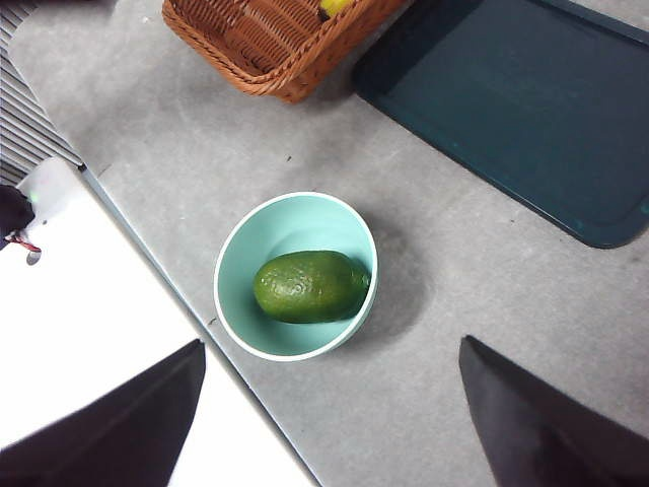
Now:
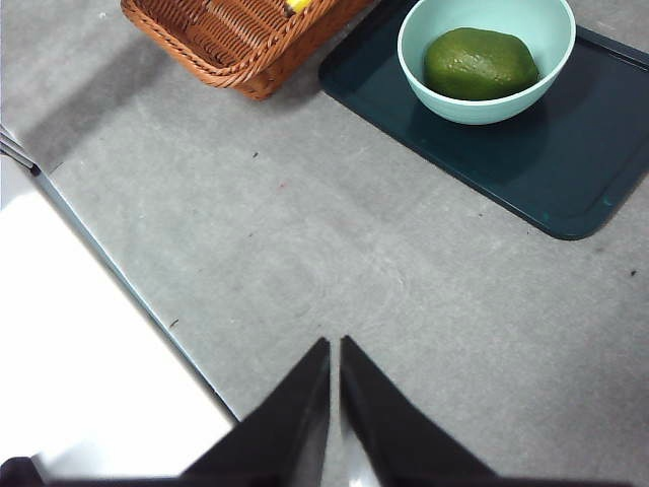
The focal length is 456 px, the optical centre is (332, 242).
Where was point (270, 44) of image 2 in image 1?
[303, 51]
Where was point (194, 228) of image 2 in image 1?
[231, 230]
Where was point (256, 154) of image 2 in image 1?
[289, 158]
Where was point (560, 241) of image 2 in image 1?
[594, 250]
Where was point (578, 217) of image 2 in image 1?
[614, 225]
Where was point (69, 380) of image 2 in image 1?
[117, 372]
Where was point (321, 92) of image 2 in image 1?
[354, 95]
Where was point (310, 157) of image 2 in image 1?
[342, 161]
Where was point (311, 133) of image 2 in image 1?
[344, 136]
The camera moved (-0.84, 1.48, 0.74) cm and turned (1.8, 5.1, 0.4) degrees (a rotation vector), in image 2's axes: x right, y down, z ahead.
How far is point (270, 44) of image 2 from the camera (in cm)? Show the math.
In image 1: (303, 51)
Lens distortion: small
With the camera's turn undone = (303, 51) rotated by (-1.8, -5.1, -0.4) degrees = (261, 66)
Shift in y = 66 − 44 = 22 px
Pixels from centre = 66 − 242 = -176 px
Depth = (focal length × move down − pixels from centre × move ahead) ÷ shift = (456 × 1.48 − (-176) × 0.74) ÷ 22 = (674.88 − (-130.24)) ÷ 22 = 805.12 ÷ 22 = 36.6 cm
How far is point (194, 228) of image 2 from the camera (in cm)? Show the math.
In image 1: (231, 230)
Lens distortion: small
With the camera's turn undone = (231, 230) rotated by (-1.8, -5.1, -0.4) degrees = (187, 245)
Shift in y = 245 − 228 = 17 px
Pixels from centre = 245 − 242 = 3 px
Depth = (focal length × move down − pixels from centre × move ahead) ÷ shift = (456 × 1.48 − 3 × 0.74) ÷ 17 = (674.88 − 2.22) ÷ 17 = 672.66 ÷ 17 = 39.6 cm
